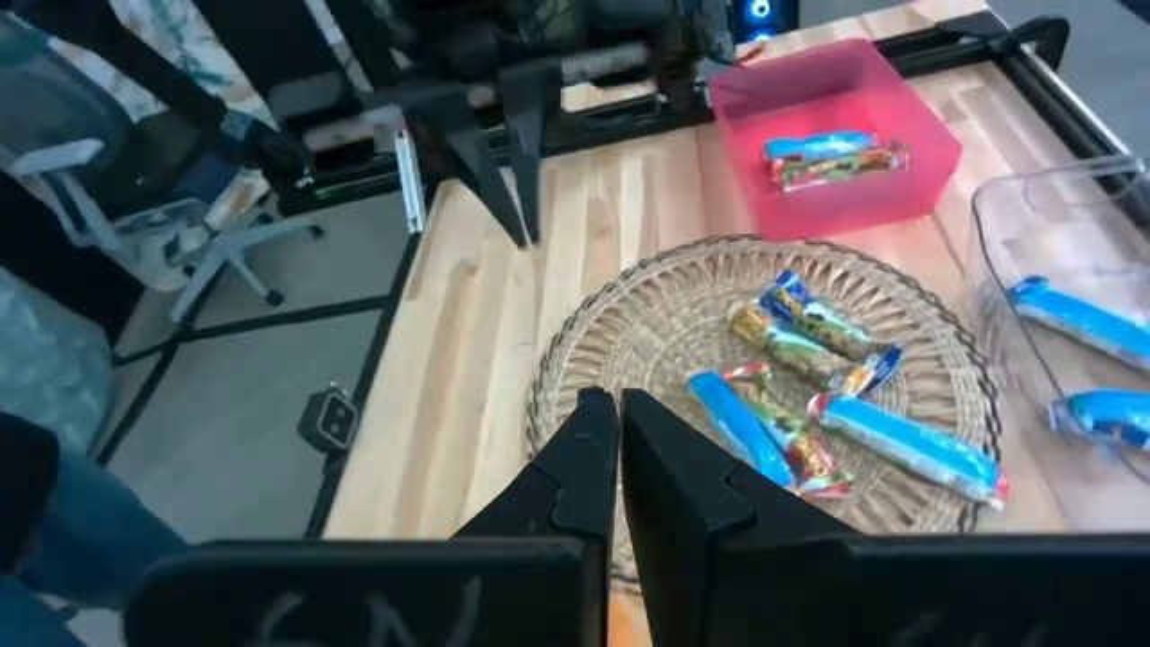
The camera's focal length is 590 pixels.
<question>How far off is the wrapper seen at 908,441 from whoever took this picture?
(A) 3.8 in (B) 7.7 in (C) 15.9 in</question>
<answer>C</answer>
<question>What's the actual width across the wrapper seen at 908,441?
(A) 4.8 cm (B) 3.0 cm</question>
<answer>B</answer>
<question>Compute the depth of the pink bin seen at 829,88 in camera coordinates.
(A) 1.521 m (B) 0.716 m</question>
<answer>B</answer>
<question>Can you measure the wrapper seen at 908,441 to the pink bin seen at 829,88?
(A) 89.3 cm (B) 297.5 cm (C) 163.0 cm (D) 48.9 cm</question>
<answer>D</answer>
